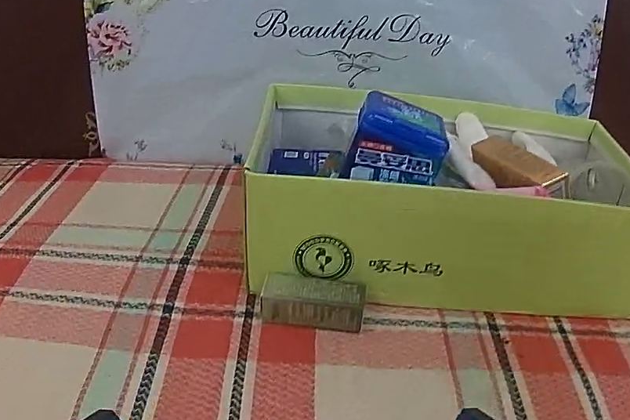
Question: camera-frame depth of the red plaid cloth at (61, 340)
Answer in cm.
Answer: The red plaid cloth at (61, 340) sits 32.6 centimeters from the camera.

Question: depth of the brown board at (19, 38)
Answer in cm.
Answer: The brown board at (19, 38) sits 48.3 centimeters from the camera.

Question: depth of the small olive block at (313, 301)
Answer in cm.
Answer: The small olive block at (313, 301) sits 33.4 centimeters from the camera.

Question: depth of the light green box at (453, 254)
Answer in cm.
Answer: The light green box at (453, 254) sits 33.4 centimeters from the camera.

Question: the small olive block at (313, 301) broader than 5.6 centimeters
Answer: no

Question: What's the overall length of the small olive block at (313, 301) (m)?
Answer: The actual length of the small olive block at (313, 301) is close to 0.060 meters.

